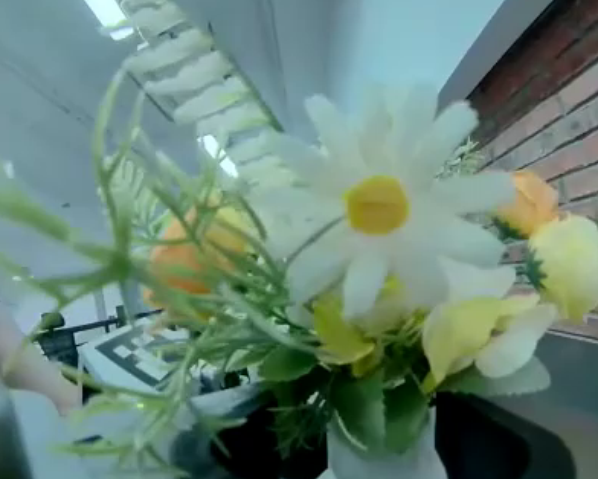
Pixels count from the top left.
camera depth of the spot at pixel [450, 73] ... 42.6 centimetres.
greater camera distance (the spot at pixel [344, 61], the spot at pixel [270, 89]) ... The spot at pixel [270, 89].
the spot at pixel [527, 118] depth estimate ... 33.8 centimetres.
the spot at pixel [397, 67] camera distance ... 70.6 centimetres.
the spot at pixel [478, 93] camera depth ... 48.0 centimetres.
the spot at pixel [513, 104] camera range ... 36.9 centimetres.
